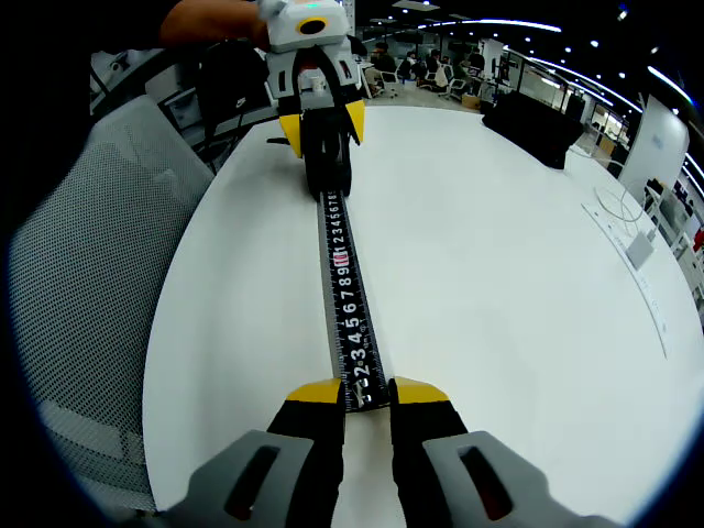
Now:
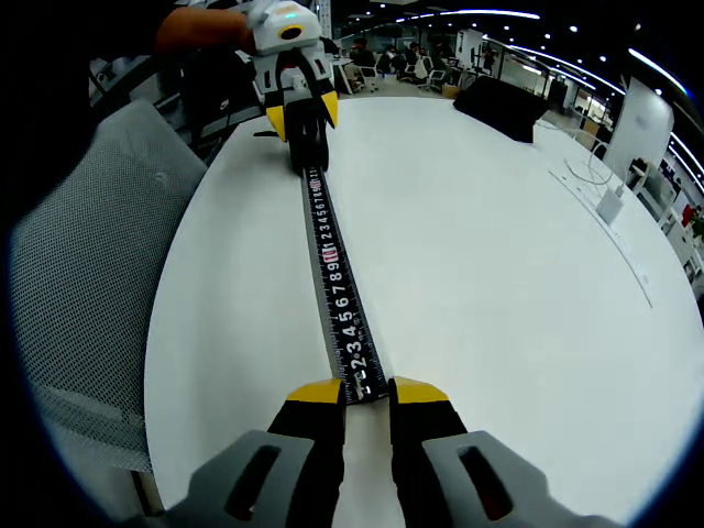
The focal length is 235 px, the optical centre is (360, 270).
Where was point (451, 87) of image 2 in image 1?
[471, 97]
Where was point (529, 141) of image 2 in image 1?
[560, 167]
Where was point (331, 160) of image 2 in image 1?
[353, 183]
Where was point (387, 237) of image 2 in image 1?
[417, 291]
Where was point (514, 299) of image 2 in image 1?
[545, 369]
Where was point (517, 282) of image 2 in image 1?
[550, 348]
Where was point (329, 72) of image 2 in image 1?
[356, 76]
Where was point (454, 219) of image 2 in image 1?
[491, 269]
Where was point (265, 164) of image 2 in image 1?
[277, 176]
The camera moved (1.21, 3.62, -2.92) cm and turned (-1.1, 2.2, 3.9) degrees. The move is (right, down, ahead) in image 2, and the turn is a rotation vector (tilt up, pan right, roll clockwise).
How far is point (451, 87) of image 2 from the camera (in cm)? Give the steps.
Same point in image 1: (471, 97)
Lens distortion: too large to triangulate
Estimated depth ≈ 312.0 cm
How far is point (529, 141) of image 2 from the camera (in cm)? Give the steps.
Same point in image 1: (560, 167)
Lens distortion: too large to triangulate
Estimated depth ≈ 35.3 cm
